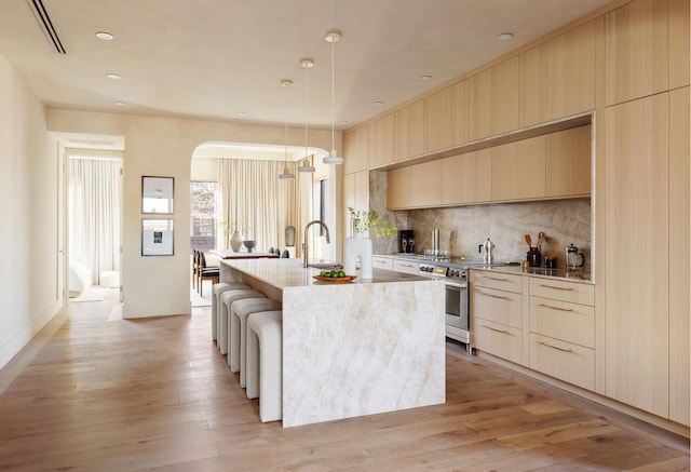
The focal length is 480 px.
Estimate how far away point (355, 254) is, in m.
3.27
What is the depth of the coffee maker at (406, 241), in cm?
660.9
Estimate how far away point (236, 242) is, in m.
8.28
